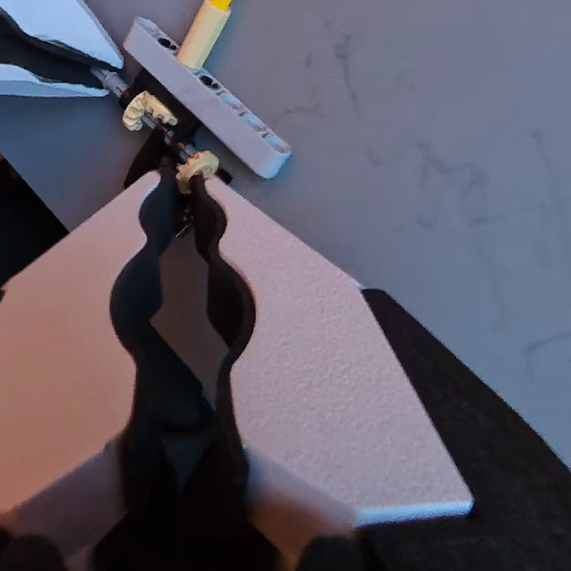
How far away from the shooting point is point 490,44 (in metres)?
0.113

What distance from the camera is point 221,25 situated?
0.134m

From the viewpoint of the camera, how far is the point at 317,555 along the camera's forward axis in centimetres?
6.3

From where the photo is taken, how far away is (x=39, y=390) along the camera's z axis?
0.075 m

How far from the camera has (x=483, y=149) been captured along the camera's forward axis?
12.1 cm

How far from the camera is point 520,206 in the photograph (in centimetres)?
12.1

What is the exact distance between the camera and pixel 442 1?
11.4 centimetres

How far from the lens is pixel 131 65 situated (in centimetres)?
15.9

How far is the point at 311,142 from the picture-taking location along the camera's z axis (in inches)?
5.49
